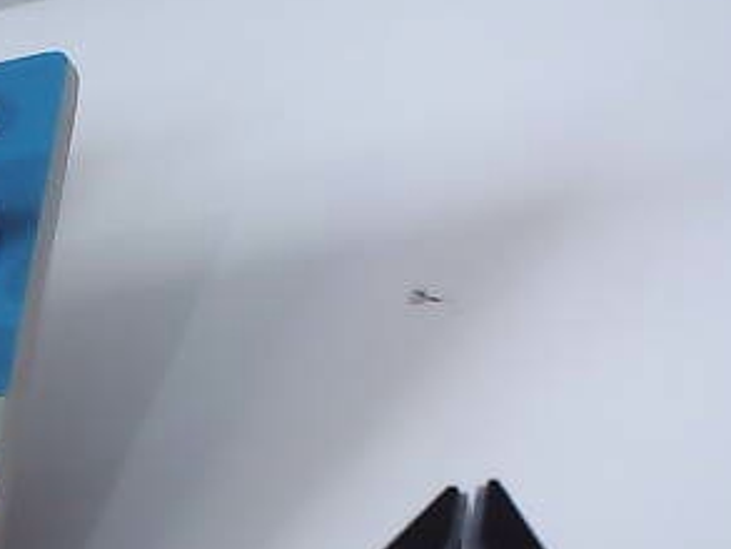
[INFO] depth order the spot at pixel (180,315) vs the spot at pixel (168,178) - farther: spot at pixel (168,178)
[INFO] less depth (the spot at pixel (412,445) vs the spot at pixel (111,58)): spot at pixel (412,445)
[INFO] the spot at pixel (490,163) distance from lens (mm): 334
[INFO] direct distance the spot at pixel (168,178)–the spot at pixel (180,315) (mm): 85
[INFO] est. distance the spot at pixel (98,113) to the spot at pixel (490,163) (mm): 186
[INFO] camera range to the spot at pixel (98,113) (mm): 457
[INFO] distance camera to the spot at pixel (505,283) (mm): 285
